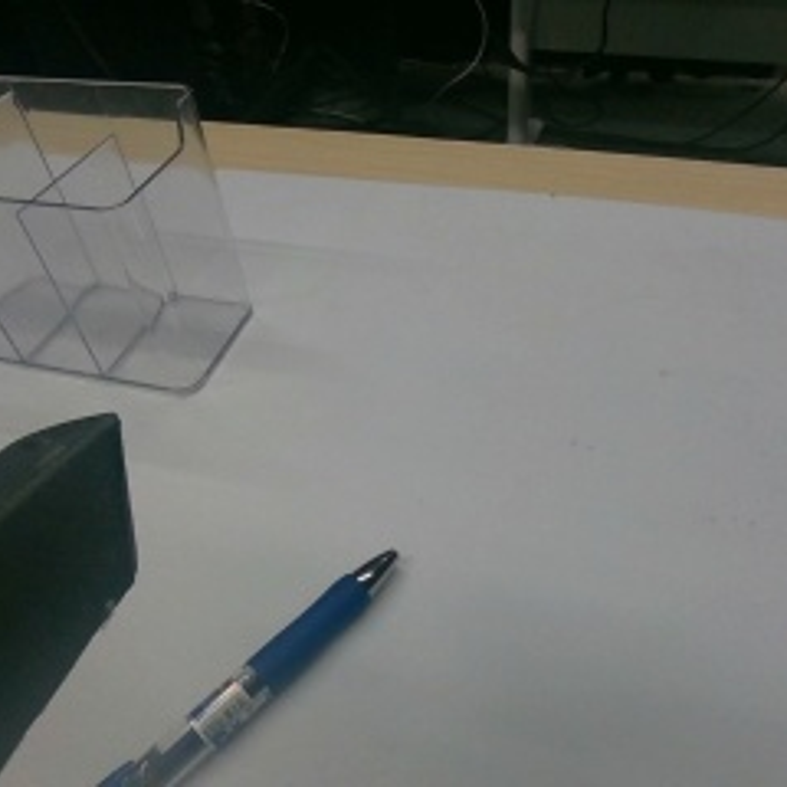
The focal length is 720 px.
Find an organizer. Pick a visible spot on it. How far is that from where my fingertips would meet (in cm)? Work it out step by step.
Where the fingertips would meet: pixel (465, 434), depth ~ 11.2 cm
Organizer: pixel (103, 257), depth ~ 24.1 cm
Ahead = object depth - fingertip depth = 24.1 - 11.2 = 12.9 cm
Right of the fingertips ~ -11.2 cm
Down from the fingertips ~ -5.2 cm
Total distance = sqrt(ahead**2 + right**2 + down**2) = sqrt(12.9**2 + (-11.2)**2 + (-5.2)**2) = 17.9 cm
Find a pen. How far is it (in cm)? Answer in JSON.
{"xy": [280, 660], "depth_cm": 19.6}
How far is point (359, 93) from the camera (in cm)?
189.2
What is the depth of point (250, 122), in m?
1.660
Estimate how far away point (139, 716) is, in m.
0.198
